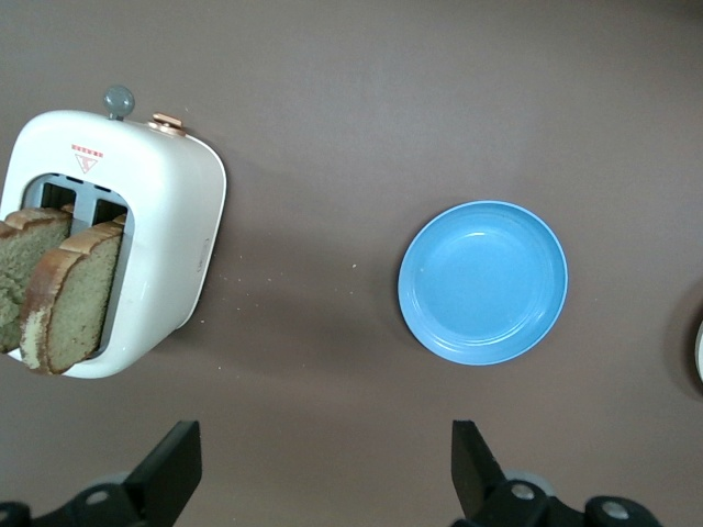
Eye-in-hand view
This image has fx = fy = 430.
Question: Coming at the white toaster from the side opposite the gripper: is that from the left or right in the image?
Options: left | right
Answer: left

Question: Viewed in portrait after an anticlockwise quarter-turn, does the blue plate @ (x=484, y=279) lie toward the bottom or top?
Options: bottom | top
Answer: top

